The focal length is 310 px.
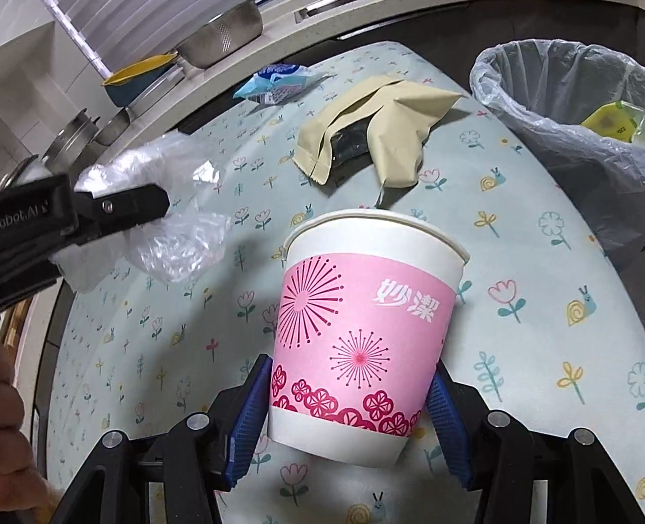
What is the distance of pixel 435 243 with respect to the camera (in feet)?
0.340

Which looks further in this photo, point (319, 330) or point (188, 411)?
point (188, 411)

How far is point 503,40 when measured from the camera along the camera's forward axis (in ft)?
1.537

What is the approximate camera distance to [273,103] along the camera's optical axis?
0.406m

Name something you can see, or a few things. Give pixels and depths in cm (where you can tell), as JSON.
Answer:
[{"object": "yellow packet", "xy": [610, 120]}, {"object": "bin", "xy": [581, 147], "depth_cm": 15.6}, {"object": "bag", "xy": [171, 247], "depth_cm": 13.7}]

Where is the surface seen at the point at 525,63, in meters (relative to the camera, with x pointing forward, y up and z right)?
(0.274, 0.265, 0.252)

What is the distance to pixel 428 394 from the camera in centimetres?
9.8

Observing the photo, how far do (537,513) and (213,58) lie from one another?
917mm

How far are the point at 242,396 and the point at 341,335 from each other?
0.037 metres

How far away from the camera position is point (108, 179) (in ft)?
0.404

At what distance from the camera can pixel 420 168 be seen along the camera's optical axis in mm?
206

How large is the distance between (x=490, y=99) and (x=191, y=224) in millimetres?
256

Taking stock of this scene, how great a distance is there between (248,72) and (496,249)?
56.9cm

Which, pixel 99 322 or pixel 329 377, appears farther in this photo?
pixel 99 322

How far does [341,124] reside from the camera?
0.707ft

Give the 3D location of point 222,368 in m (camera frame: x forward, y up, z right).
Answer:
(0.188, -0.069, -0.066)

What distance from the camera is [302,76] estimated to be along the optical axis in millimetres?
363

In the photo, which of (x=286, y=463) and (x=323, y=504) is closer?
(x=323, y=504)
